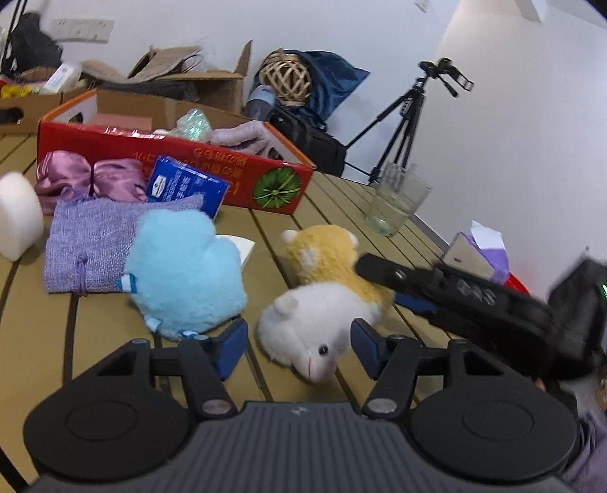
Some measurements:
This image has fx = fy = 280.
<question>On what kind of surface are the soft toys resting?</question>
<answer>They are resting on a tan slatted surface with dark gaps between the slats.</answer>
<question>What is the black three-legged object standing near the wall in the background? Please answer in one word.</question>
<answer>Tripod</answer>
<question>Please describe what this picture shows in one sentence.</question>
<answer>The picture shows a black gripper in front of soft plush toys, with a red box and various other items behind them.</answer>
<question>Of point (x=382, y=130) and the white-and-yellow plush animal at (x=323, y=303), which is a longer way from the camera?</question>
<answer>Point (x=382, y=130) is more distant.</answer>
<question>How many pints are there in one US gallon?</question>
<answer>Eight pints</answer>
